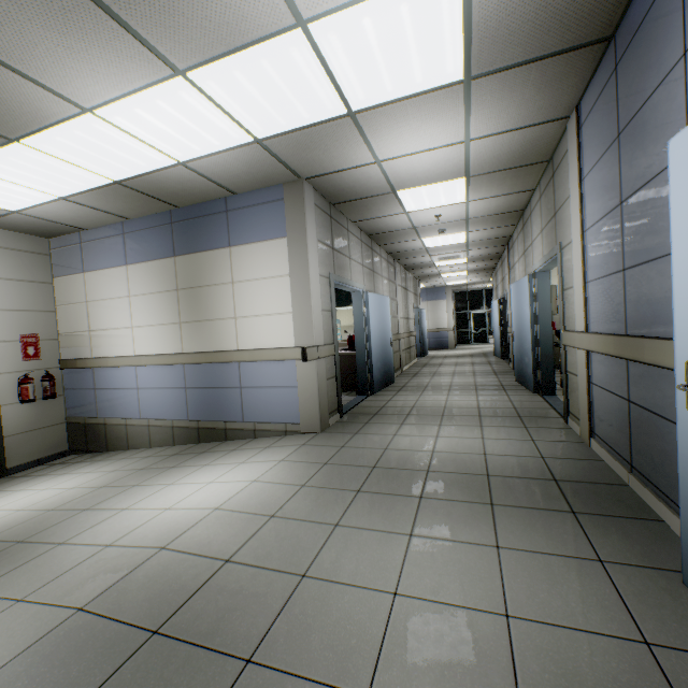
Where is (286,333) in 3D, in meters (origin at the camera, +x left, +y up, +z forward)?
(0.78, 0.14, 4.64)

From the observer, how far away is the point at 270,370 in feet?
15.6

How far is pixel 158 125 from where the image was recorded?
313 cm

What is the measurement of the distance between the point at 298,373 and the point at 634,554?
11.7ft

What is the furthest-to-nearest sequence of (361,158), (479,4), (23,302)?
(23,302) > (361,158) > (479,4)

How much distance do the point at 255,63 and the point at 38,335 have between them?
6.00 meters

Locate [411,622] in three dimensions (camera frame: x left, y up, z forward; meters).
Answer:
(-0.30, -1.23, 1.52)

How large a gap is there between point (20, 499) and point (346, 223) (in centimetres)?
579

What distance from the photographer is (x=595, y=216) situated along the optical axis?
3027 millimetres

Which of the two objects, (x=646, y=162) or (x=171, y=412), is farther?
(x=171, y=412)

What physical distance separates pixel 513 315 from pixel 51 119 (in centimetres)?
736

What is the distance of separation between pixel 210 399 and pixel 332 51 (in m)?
4.40

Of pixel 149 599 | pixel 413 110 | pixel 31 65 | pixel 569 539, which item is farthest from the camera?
pixel 413 110

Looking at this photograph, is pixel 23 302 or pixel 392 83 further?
pixel 23 302

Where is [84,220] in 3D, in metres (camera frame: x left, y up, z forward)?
(4.04, 1.91, 5.35)

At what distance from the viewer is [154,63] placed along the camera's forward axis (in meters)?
2.45

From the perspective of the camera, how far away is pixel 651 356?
6.91 ft

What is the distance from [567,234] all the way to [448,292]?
46.9 ft

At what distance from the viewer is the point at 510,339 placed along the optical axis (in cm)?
961

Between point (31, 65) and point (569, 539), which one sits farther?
point (31, 65)

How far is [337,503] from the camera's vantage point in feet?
8.61

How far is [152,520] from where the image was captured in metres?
2.66

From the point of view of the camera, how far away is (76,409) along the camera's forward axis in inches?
242
